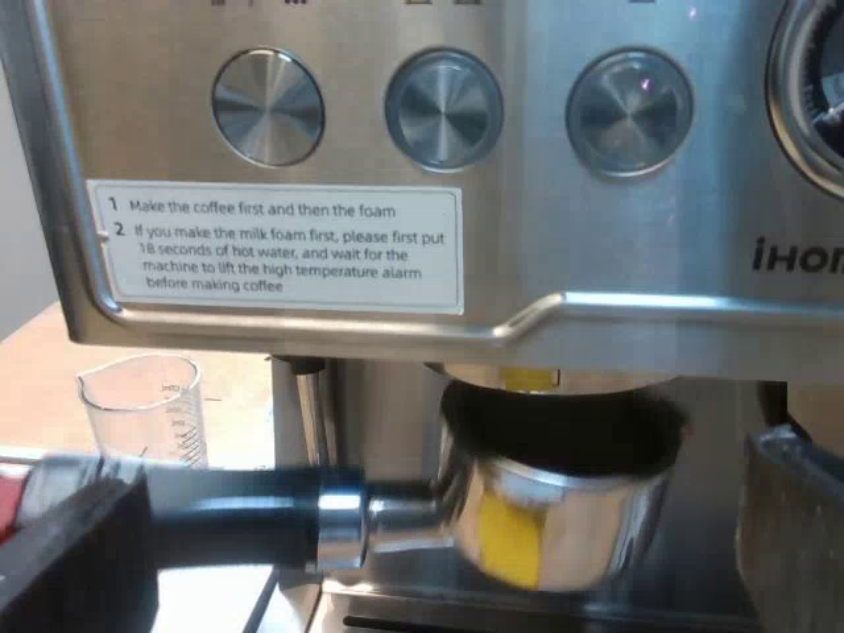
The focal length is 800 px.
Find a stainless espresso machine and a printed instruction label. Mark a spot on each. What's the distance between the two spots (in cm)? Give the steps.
Stainless espresso machine: pixel (522, 238), depth ≈ 14.6 cm
Printed instruction label: pixel (361, 249), depth ≈ 15.2 cm
Offset across the image ≈ 3.0 cm
Depth offset = 15.2 - 14.6 = 0.6 cm
Straight-line distance = sqrt(offset across the image^2 + depth offset^2) = sqrt(3.0^2 + 0.6^2) = 3.1 cm
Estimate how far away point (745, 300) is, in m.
0.15
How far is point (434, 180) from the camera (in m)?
0.14
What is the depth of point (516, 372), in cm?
17.7
